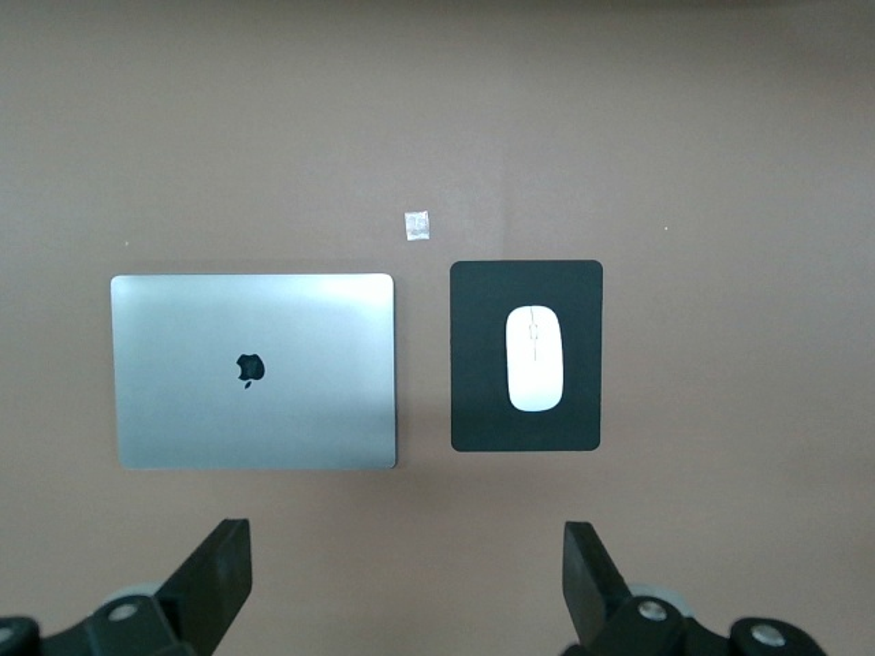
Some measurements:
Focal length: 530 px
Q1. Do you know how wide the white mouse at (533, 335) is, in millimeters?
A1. I'd put it at 59 mm.

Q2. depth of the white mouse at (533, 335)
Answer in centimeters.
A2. That's 56.8 cm.

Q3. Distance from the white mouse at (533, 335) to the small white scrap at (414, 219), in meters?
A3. Close to 0.177 m.

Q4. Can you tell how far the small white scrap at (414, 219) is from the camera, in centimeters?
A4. About 56.1 cm.

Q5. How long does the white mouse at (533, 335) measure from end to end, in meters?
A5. It's about 0.112 m long.

